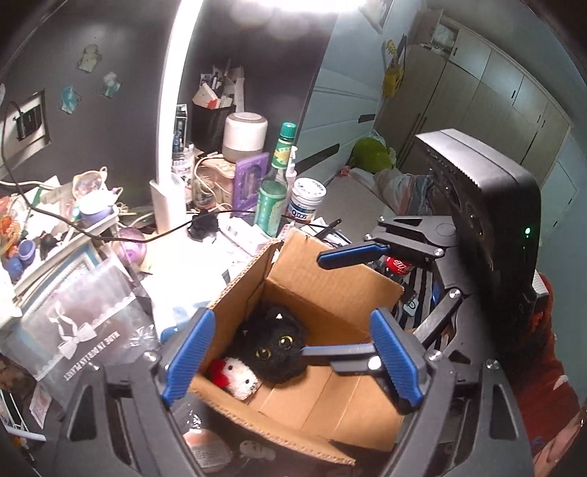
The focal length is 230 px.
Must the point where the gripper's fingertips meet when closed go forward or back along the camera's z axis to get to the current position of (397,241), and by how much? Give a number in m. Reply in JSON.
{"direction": "forward", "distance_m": 0.029}

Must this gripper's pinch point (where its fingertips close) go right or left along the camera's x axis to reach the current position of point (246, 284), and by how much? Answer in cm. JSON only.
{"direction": "left", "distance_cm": 4.3}

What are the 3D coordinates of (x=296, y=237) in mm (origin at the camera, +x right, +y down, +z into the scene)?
(4, -13, 254)

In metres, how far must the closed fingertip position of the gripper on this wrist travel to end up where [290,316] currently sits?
0.162

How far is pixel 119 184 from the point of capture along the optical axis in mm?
343

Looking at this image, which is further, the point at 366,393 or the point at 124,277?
the point at 124,277

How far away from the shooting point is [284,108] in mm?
408

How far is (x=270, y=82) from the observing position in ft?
1.261

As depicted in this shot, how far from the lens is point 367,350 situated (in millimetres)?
110

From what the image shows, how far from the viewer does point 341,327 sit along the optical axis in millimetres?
265

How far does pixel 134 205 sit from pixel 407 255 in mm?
506

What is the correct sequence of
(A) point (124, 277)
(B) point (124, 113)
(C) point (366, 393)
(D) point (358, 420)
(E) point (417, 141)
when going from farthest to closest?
1. (B) point (124, 113)
2. (A) point (124, 277)
3. (C) point (366, 393)
4. (D) point (358, 420)
5. (E) point (417, 141)

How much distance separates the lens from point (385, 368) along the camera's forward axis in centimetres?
9.6

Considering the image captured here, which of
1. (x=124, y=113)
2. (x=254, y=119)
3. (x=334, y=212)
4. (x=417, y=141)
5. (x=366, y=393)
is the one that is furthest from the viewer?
(x=334, y=212)

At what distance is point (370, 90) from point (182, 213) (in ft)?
4.654

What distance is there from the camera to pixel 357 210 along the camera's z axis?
3.130ft

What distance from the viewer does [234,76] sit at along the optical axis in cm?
37.5

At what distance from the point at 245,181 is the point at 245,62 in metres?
0.288

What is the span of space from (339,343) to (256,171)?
1.217 ft

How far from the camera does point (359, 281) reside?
24.6cm

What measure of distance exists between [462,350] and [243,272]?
169mm

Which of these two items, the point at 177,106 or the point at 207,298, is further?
the point at 177,106

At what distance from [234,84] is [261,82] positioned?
0.204ft

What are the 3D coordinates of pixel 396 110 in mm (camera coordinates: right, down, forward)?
(1137, -1502, 1924)

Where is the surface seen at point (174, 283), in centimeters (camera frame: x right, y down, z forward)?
(-16.4, 4.9, 27.9)

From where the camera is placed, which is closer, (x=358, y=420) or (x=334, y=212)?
(x=358, y=420)

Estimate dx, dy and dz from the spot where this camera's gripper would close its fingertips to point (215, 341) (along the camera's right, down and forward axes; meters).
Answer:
(-0.080, 0.062, 0.078)
